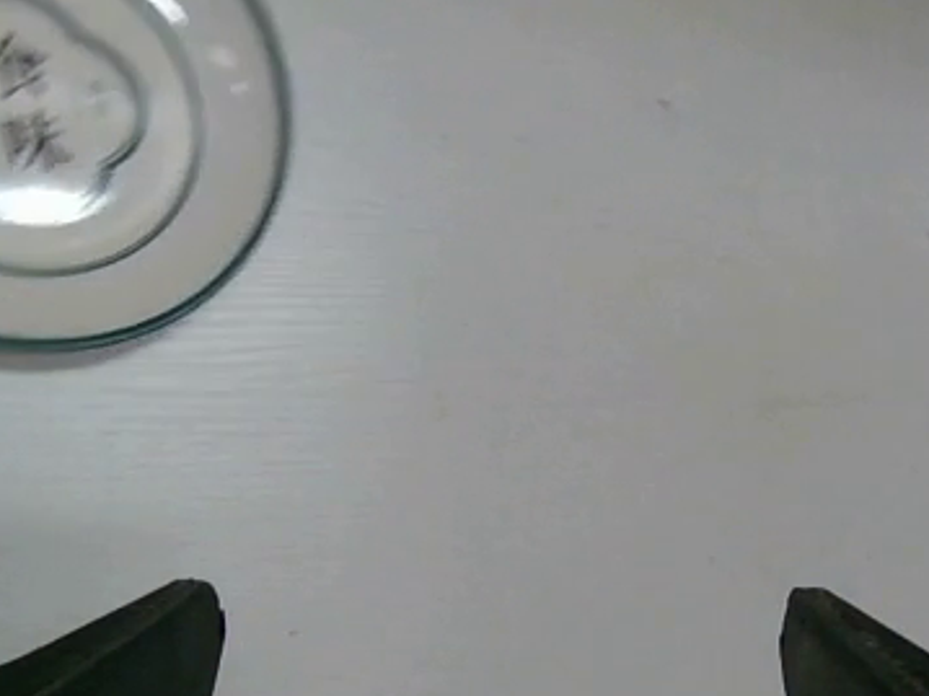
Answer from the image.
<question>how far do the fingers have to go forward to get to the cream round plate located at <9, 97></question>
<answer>9.4 inches more.</answer>
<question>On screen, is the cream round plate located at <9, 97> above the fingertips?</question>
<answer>Yes.</answer>
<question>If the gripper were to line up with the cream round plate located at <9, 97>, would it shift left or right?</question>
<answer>Confirmed: left.</answer>
